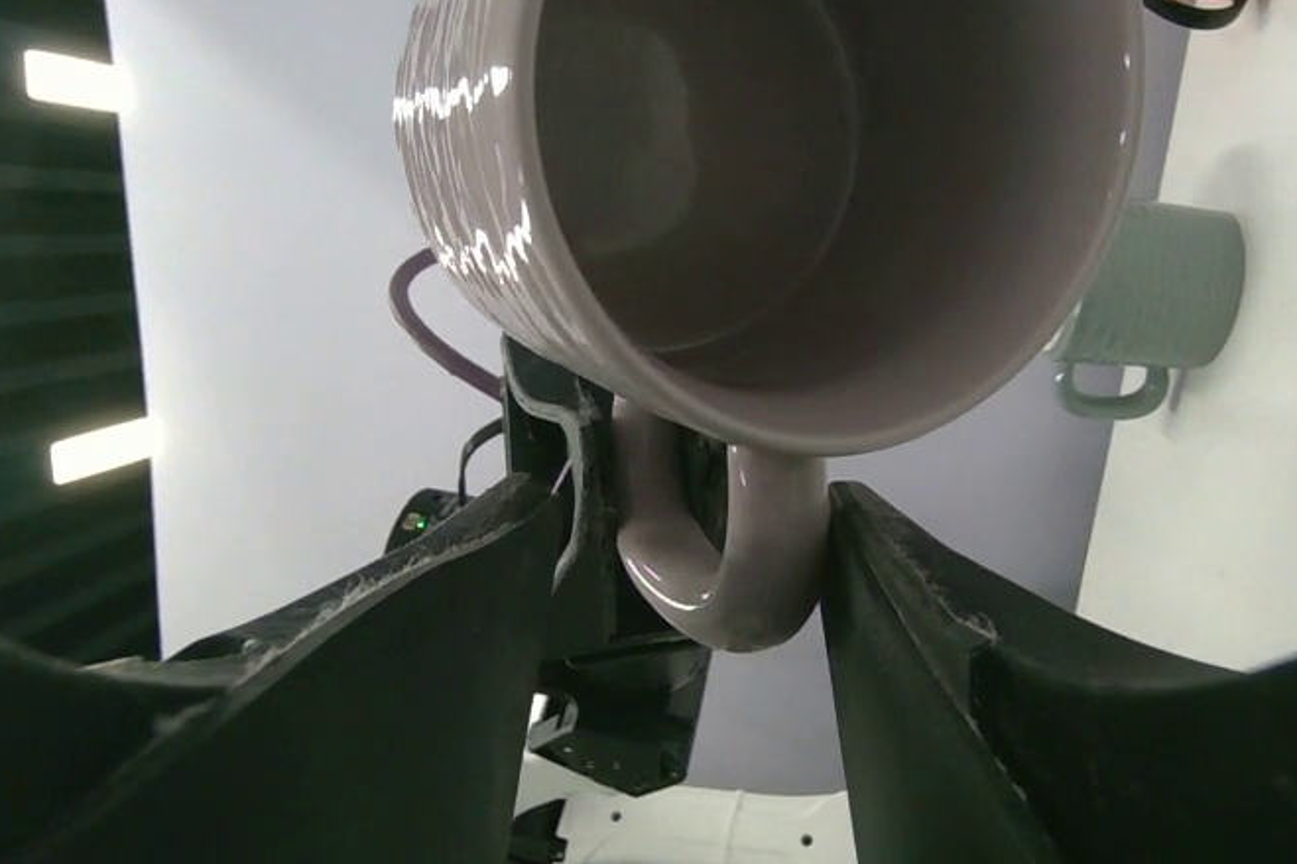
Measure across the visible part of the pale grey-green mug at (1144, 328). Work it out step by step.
Physical size: about 13.7 cm
Endpoints: (1094, 418), (1211, 210)
Size in the image = sqrt((1211 - 1094)^2 + (418 - 210)^2) = 239 px
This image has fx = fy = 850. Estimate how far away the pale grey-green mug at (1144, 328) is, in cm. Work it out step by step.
Distance from the camera = focal length * physical size / size in the image = 850 * 13.7 / 239 = 48.7 cm
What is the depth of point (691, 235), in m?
0.166
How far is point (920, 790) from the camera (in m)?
0.084
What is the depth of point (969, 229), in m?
0.140
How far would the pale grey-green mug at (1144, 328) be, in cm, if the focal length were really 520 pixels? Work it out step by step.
Distance from the camera = focal length * physical size / size in the image = 520 * 13.7 / 239 = 29.8 cm
